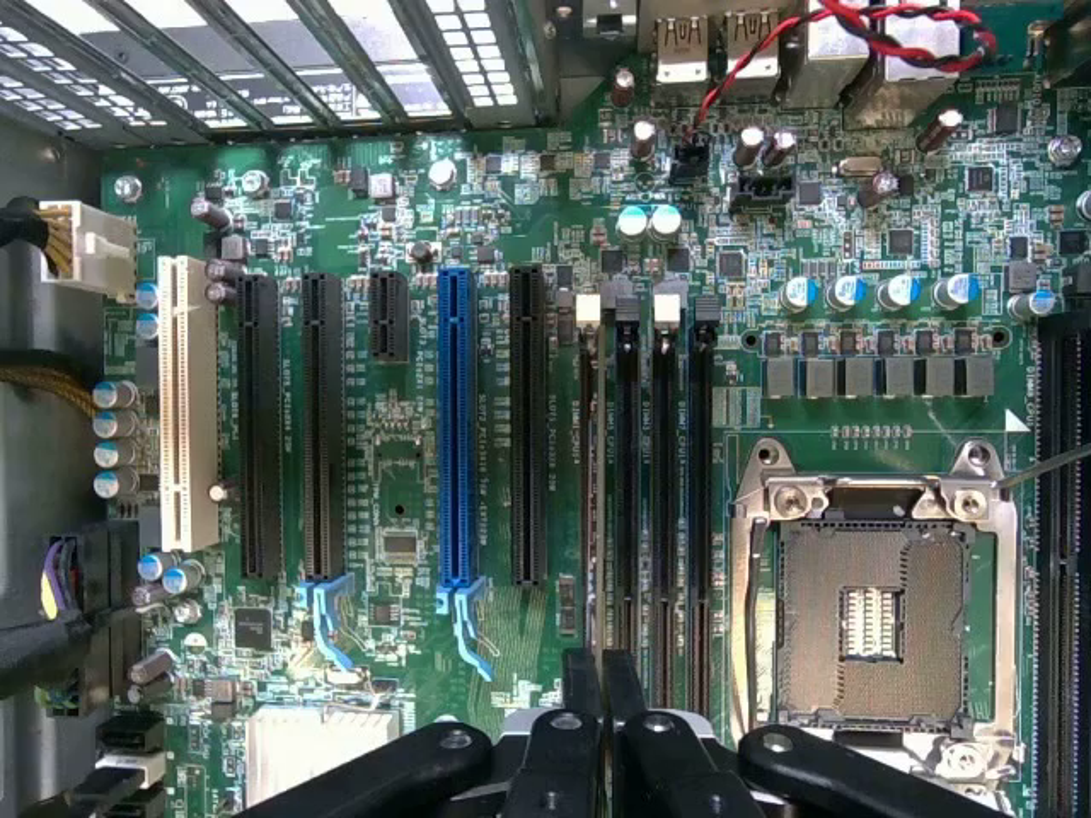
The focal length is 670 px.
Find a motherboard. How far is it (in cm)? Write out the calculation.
Location: (495, 401)
Opposite edges: (125, 439), (1078, 437)
Apparent size = √((1078 − 125)² + (439 − 437)²) = 953 px
Real size ≈ 27.4 cm
Depth = focal length × real size / apparent size = 670 × 27.4 / 953 = 19.3 cm
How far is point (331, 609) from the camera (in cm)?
19.6
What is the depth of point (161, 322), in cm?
19.2
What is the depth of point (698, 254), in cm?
19.1
